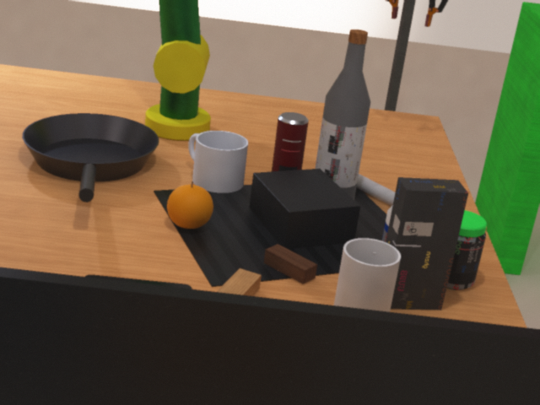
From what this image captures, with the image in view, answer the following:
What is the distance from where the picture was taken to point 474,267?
4.216ft

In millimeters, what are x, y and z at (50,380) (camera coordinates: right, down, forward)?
(-251, 204, 997)

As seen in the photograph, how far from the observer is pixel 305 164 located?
1.67m

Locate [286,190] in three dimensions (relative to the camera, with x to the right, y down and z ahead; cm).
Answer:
(2.6, -1.9, 139.1)

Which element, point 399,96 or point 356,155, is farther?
point 399,96

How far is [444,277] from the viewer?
47.90 inches

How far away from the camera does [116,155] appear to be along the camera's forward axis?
159.9cm

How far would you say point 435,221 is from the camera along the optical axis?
1.18 metres

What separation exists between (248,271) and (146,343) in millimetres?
289

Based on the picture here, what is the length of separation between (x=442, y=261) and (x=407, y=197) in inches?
4.62

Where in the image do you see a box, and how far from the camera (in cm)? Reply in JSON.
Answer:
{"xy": [304, 207], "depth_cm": 133.9}

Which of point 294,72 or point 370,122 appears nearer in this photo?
point 370,122

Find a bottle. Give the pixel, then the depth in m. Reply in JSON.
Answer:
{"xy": [345, 119], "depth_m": 1.434}

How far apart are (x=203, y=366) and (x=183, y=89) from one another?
2.637 ft

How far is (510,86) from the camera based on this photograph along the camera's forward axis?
309.8 centimetres

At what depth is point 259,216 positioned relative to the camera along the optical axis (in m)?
1.43

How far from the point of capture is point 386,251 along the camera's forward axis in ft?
3.82

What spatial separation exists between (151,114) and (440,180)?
2.385 feet

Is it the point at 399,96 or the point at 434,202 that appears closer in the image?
the point at 434,202
